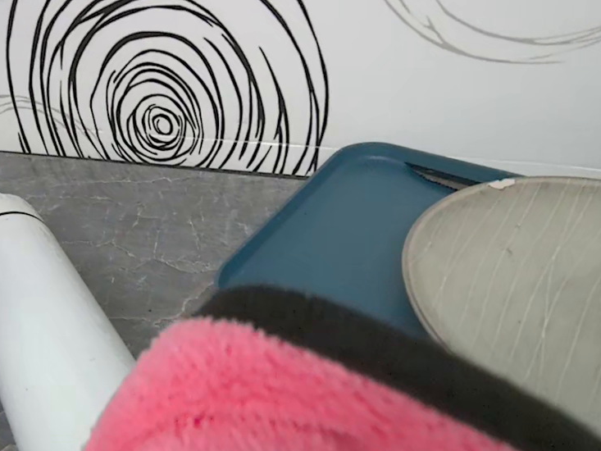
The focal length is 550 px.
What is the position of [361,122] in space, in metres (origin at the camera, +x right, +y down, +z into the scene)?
(0.044, -0.079, 0.478)

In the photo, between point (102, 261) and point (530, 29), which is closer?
point (102, 261)

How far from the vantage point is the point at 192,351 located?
2.79 inches

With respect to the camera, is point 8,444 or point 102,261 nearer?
point 8,444

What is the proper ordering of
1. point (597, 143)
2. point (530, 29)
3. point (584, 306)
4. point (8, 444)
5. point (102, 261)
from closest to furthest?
point (8, 444), point (584, 306), point (102, 261), point (530, 29), point (597, 143)

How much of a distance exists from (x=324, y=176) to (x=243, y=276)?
12.1 centimetres

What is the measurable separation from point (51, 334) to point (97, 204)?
0.676 feet

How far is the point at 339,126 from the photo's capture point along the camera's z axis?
0.48 meters

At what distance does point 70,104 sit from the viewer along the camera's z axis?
1.658 feet

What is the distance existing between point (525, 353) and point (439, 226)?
9.1 cm

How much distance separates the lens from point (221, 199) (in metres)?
0.44

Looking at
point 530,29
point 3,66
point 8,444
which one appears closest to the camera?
point 8,444

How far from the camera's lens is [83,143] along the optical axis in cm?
52.2

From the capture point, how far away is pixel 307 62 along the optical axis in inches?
18.07

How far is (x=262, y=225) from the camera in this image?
38.6 centimetres

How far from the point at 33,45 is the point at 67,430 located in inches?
15.62

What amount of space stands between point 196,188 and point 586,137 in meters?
0.29

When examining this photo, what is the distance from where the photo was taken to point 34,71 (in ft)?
1.62

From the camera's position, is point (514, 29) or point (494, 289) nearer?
point (494, 289)

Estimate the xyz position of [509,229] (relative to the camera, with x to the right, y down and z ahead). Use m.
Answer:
(0.124, 0.002, 0.388)

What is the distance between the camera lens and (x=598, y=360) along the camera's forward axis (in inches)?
12.38

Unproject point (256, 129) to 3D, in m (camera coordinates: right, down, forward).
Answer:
(-0.043, -0.080, 0.493)

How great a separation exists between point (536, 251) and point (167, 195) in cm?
25.7
